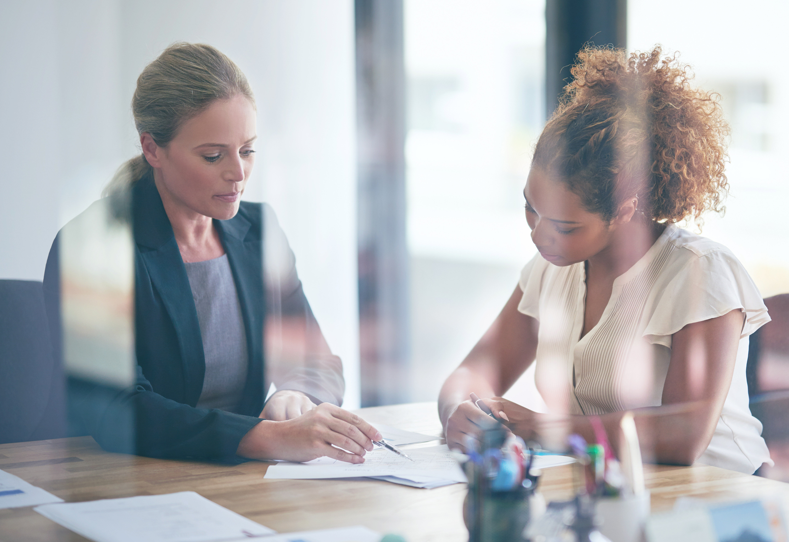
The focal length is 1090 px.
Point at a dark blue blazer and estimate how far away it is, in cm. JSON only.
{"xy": [184, 345], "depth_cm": 201.2}
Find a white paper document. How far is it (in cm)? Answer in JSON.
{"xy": [377, 465], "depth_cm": 168.9}
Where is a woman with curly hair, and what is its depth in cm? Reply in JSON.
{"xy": [625, 277], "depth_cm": 192.5}
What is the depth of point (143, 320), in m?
1.977
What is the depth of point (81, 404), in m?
1.839
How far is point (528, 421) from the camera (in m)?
1.752
